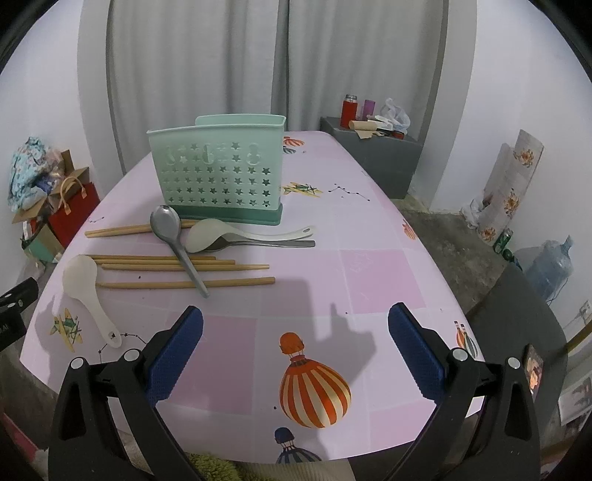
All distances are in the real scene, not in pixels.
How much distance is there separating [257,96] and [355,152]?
0.593 m

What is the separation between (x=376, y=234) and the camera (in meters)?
0.328

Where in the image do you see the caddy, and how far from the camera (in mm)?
[218, 173], 267 mm

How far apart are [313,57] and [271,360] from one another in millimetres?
1331

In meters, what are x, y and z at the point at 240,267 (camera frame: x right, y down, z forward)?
(-0.063, 0.026, 0.262)

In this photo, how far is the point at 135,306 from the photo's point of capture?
0.212 metres

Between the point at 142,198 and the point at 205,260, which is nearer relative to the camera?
the point at 205,260

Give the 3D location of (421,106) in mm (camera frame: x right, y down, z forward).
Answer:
(883, -968, 1225)

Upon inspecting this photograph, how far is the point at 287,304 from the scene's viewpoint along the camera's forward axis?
0.768 feet

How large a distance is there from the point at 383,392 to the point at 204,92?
54.60 inches

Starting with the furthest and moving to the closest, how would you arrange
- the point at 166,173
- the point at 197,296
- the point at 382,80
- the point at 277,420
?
the point at 382,80 > the point at 166,173 > the point at 197,296 > the point at 277,420

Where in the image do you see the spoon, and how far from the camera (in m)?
(173, 236), 0.295 m

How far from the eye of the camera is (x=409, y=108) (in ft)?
4.061

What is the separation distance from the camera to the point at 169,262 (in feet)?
0.843

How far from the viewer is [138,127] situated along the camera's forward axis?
1.051 meters

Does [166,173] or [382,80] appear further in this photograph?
[382,80]

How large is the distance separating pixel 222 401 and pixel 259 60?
1281 millimetres

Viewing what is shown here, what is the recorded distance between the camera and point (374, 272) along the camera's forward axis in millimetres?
272

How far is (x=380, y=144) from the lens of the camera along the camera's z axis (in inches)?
43.43
